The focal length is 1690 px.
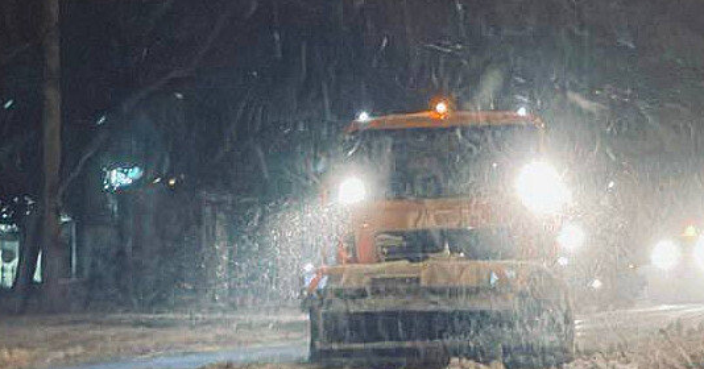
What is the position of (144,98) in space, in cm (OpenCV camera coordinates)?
(-409, -170, 3319)

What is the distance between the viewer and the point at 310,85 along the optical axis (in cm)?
3627

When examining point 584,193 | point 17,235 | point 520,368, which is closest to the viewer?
point 520,368

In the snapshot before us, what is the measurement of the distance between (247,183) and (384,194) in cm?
1779

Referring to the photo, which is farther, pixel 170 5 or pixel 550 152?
pixel 170 5

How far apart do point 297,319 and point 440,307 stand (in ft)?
38.6

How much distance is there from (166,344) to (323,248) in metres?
4.30

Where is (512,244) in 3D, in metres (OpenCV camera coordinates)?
(1.77, 0.66, 18.75)

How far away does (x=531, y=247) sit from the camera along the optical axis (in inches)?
738

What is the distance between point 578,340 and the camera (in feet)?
68.0

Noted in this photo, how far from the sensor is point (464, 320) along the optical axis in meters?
17.7

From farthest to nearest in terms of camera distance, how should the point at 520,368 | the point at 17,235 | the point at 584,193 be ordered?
the point at 17,235, the point at 584,193, the point at 520,368

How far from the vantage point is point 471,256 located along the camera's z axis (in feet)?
61.6

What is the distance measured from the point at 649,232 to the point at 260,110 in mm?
8549

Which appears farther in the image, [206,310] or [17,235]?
[17,235]

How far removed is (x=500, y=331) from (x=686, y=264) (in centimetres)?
1808

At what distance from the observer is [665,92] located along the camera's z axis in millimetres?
40875

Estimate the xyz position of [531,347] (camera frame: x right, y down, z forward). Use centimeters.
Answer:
(186, 168, 1752)

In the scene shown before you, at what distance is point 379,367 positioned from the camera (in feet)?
58.1

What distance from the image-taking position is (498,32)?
37377 millimetres

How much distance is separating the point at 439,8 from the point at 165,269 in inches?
329

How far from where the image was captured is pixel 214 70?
3461 centimetres

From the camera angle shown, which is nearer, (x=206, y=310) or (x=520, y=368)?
(x=520, y=368)
